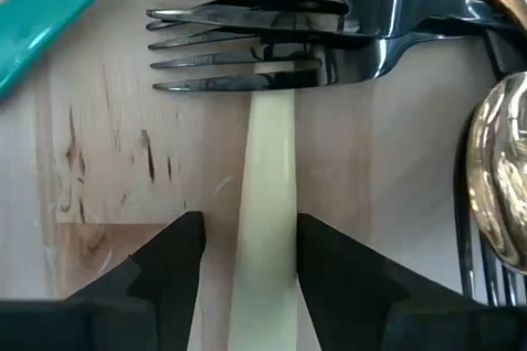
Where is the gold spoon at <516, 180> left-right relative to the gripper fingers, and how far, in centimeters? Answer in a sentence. The left-right offset of the gold spoon at <516, 180> with respect to the end effector is 6.2 cm to the right.
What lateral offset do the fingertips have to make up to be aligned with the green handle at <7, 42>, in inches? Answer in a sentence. Lining my fingers up with the green handle at <7, 42> takes a sideways move of 2.5 in to the left.
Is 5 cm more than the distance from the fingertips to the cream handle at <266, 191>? Yes.
